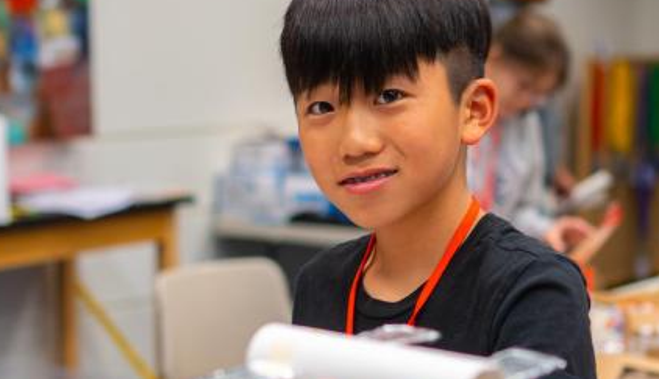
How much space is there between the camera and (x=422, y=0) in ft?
3.24

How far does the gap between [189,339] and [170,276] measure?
18 cm

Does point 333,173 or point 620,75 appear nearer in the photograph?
point 333,173

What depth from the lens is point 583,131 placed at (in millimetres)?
6461

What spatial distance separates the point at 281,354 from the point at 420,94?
11.7 inches

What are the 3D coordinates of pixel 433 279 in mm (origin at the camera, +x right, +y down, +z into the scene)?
(90, 79, 1031)

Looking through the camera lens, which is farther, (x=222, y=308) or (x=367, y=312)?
(x=222, y=308)

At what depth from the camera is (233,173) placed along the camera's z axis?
4592 mm

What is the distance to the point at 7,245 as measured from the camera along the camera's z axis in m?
3.41

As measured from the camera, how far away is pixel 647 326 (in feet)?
8.35

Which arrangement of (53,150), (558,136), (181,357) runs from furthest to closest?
(558,136) → (53,150) → (181,357)

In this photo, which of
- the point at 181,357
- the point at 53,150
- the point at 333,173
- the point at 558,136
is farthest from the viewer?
the point at 558,136

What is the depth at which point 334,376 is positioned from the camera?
0.73 m

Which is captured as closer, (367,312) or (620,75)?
(367,312)

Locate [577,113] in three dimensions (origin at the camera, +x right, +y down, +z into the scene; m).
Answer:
(1.38, -0.43, 6.62)

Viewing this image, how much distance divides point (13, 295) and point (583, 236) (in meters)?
2.18

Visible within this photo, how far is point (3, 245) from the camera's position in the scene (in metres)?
3.40

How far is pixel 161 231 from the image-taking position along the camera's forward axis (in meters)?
3.88

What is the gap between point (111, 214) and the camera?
366 centimetres

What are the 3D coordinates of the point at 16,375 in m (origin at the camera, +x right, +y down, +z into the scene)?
(-1.08, 0.64, 4.06)

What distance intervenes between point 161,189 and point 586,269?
2.17 metres

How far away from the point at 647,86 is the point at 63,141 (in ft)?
12.0

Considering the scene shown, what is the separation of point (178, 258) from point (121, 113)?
0.62m
